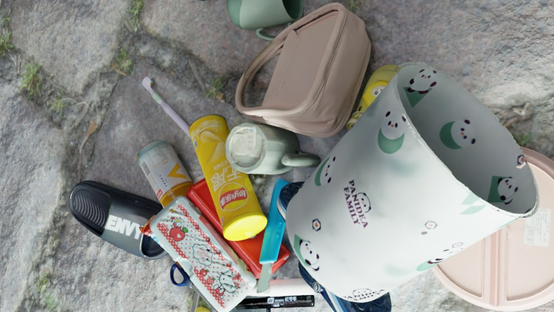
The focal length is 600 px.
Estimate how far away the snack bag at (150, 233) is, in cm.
106.3
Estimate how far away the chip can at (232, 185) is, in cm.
98.0
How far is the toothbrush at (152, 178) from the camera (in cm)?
110.5
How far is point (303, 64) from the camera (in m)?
0.885
